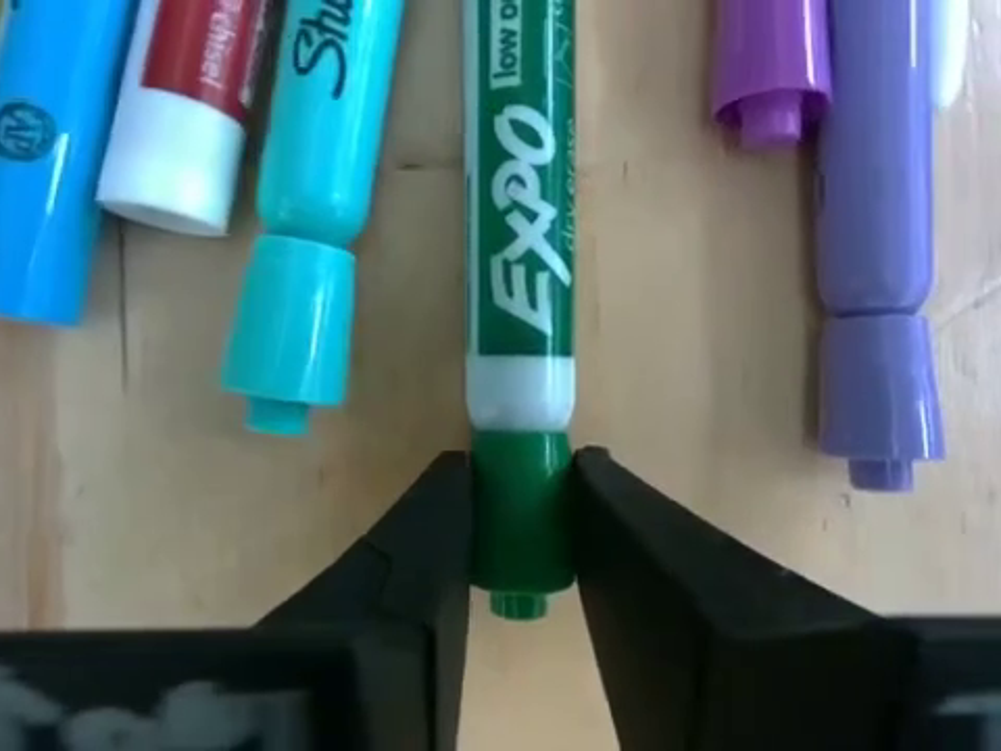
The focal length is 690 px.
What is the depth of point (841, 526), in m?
0.116
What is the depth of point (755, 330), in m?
0.113
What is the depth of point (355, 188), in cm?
10.1
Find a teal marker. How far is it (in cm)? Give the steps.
Location: (307, 199)
Opposite edges: (257, 205), (363, 221)
Span in pixels = √((363 − 257)² + (221 − 205)²) = 107 px
Real span ≈ 1.6 cm
Distance = focal length × real span / span in pixels = 690 × 1.6 / 107 = 10.3 cm
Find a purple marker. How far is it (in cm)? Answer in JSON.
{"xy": [879, 232], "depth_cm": 10.5}
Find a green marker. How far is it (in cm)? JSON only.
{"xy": [518, 313], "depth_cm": 9.6}
